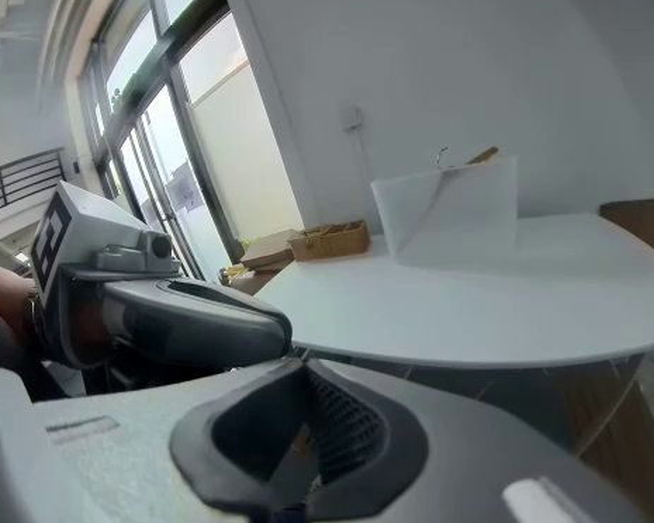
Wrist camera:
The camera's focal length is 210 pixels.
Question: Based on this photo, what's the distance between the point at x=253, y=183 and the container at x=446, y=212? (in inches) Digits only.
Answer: 54.6

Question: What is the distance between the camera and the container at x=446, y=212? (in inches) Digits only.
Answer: 19.1

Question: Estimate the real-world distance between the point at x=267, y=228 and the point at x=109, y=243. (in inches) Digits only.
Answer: 62.6

